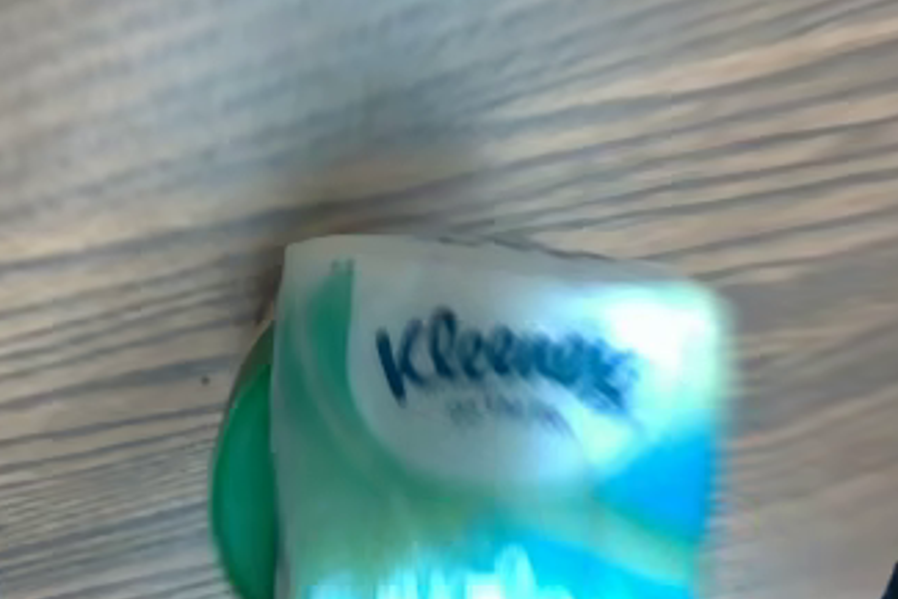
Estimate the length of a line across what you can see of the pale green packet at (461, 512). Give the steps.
Actual size ≈ 5.0 cm
Opposite edges: (277, 508), (705, 519)
Size in pixels = sqrt((705 - 277)^2 + (519 - 508)^2) = 428 px
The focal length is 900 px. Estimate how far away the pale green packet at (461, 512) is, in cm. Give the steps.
Depth = focal length * actual size / size in pixels = 900 * 5.0 / 428 = 10.5 cm
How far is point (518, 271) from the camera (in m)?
0.102
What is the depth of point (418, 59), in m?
0.202
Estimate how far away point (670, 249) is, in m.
0.212
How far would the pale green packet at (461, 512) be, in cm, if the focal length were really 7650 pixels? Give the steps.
Depth = focal length * actual size / size in pixels = 7650 * 5.0 / 428 = 89.4 cm
